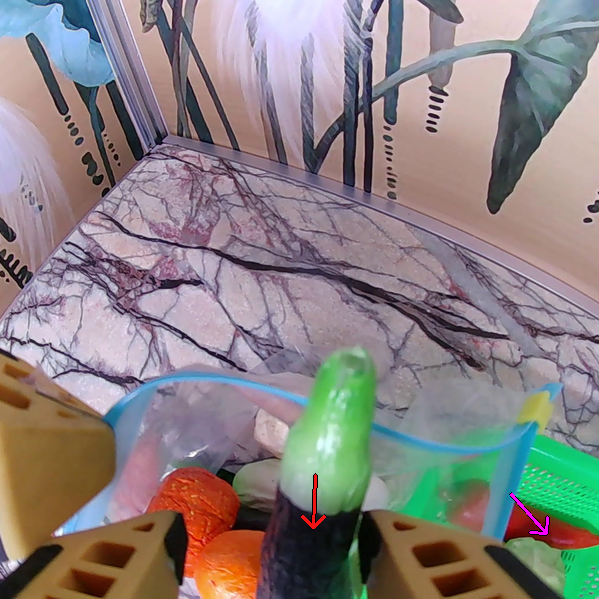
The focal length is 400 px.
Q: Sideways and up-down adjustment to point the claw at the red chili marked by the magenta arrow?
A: Right 21.9 centimetres; down 17.9 centimetres.
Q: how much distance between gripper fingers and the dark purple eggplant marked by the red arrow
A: Around 1.4 centimetres.
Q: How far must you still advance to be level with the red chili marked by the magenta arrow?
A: Around 4.4 centimetres.
